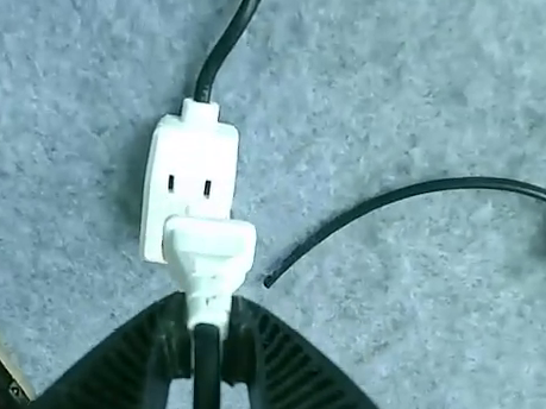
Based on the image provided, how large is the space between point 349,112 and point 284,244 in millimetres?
55

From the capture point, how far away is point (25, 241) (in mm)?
201

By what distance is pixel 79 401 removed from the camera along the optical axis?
0.293ft

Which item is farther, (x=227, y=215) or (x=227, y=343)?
(x=227, y=215)

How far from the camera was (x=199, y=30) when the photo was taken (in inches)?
6.77

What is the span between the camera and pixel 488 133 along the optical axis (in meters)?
0.19

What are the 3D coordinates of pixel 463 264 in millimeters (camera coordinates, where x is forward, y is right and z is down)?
(214, 74, 24)

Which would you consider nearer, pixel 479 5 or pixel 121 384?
pixel 121 384

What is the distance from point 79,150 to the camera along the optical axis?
18.6 cm

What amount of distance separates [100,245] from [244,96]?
8.0 centimetres

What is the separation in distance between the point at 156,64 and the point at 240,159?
43 mm

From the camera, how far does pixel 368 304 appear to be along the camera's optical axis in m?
0.22

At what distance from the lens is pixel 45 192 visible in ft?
0.63

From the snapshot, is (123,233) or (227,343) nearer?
(227,343)

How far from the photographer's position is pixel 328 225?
0.20 meters

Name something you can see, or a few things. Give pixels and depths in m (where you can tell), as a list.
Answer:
- white two-prong plug [208,250]
- white outlet block [189,175]: 0.174 m

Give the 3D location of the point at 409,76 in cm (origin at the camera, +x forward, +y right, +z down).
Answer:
(18.2, 4.5, -4.2)

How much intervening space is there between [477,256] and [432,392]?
0.07 m
